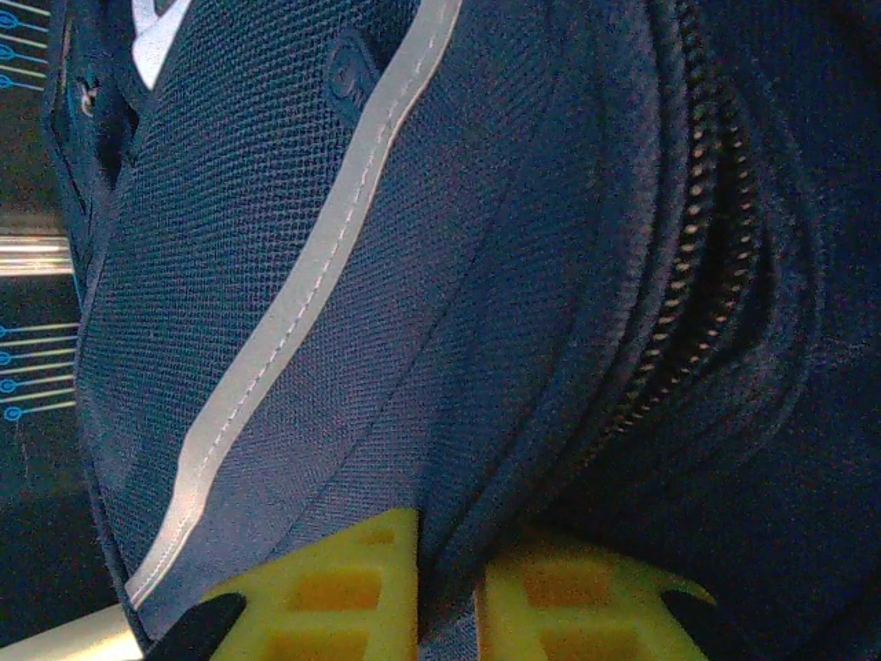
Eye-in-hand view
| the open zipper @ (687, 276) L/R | right |
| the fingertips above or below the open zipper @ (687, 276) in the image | below |
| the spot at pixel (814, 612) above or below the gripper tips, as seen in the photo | below |
